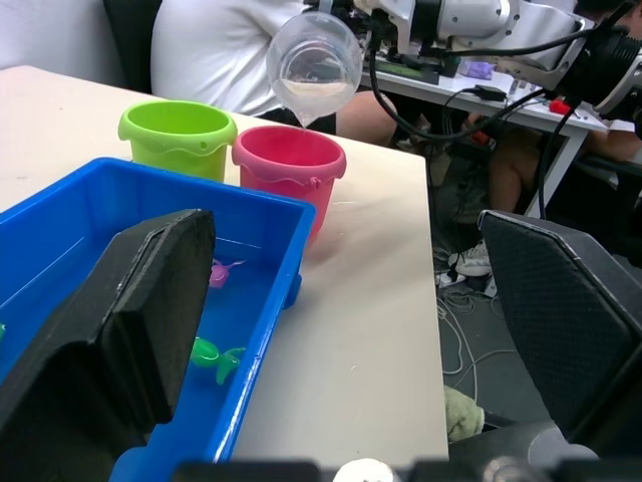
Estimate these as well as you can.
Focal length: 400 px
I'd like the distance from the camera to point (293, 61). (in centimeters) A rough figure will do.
37cm
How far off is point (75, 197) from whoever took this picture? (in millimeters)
303mm
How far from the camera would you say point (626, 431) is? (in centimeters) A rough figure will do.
6cm
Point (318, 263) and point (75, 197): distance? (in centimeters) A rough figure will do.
22cm
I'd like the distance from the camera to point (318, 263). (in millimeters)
401mm
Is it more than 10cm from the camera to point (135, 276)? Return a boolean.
False
